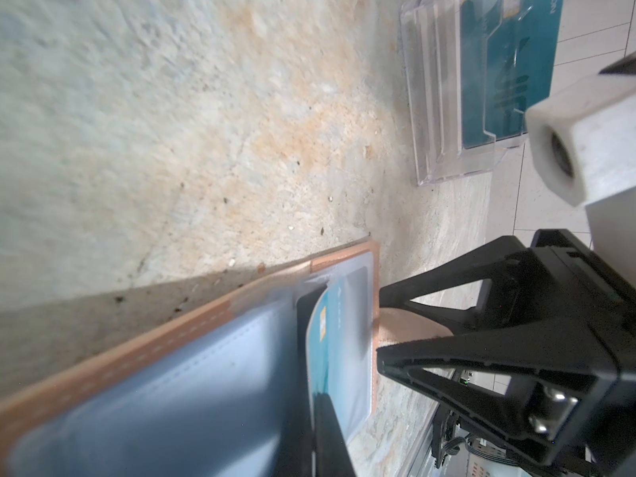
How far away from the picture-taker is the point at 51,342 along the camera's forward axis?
4.9cm

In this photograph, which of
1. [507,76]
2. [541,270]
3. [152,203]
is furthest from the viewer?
[507,76]

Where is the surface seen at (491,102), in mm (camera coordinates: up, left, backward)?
(90, -124, -200)

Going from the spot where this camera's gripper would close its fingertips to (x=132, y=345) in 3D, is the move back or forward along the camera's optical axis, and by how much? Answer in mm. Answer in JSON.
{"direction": "back", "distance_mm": 31}

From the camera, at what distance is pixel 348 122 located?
0.126 m

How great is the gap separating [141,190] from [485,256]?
0.162 metres

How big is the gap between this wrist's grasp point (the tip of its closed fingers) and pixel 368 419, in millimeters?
99

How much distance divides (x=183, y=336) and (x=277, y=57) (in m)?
0.086

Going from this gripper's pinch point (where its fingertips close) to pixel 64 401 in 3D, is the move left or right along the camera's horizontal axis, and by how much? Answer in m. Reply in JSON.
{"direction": "left", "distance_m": 0.047}

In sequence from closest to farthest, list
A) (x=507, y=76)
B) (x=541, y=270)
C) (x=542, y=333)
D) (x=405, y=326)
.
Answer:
1. (x=542, y=333)
2. (x=541, y=270)
3. (x=405, y=326)
4. (x=507, y=76)

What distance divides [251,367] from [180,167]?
0.195 feet

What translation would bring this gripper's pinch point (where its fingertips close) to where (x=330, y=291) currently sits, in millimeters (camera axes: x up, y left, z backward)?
(33, -9, -28)

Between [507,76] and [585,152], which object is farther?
[507,76]

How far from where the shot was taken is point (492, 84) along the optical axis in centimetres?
19.5

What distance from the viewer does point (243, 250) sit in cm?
8.4

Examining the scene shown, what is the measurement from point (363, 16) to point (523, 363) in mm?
155

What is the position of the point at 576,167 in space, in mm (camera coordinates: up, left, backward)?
(22, -86, -93)

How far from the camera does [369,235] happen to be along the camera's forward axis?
150mm

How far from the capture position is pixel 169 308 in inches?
2.62

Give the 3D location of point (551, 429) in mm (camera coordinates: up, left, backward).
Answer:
(-74, -97, -109)

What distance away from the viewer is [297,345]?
0.101 m

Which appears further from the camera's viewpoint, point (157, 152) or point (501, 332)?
point (501, 332)

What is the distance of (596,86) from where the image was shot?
96mm

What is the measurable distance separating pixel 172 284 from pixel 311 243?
5.6cm

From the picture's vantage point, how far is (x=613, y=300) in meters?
0.110

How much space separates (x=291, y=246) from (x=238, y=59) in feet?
0.189
